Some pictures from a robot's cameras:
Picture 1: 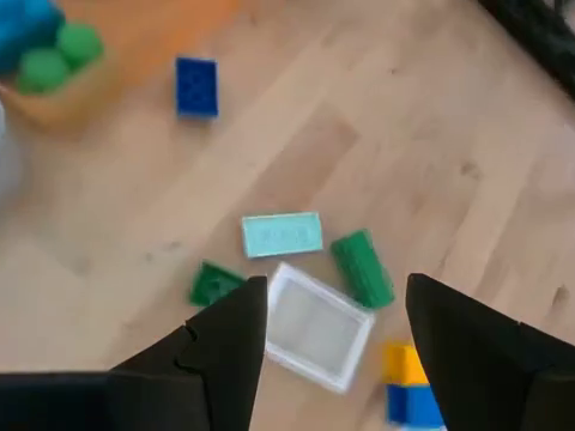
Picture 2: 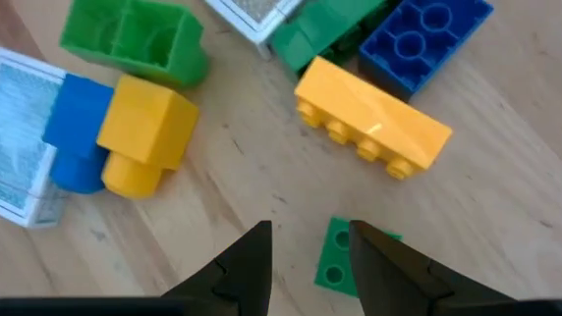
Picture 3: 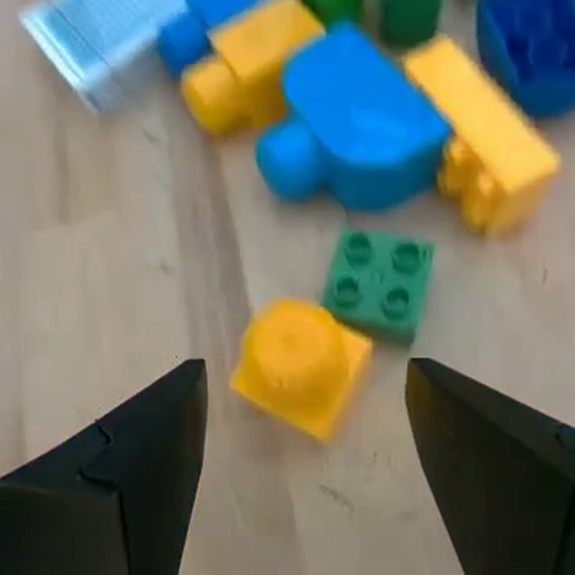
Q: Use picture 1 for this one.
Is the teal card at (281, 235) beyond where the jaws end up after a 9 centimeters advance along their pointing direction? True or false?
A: true
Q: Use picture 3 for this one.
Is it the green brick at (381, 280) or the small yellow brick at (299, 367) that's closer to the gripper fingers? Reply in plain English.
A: Nearer: the small yellow brick
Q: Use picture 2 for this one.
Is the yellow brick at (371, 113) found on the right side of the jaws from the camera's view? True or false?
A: true
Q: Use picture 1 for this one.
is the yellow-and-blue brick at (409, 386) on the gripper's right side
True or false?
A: true
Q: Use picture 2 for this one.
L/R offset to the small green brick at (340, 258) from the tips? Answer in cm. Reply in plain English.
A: About 1.6 centimeters to the right, I think.
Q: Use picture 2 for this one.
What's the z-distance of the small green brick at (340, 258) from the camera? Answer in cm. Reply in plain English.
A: The depth is 13.8 centimeters.
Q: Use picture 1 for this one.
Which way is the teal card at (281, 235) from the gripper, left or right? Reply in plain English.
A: Left for the teal card at (281, 235).
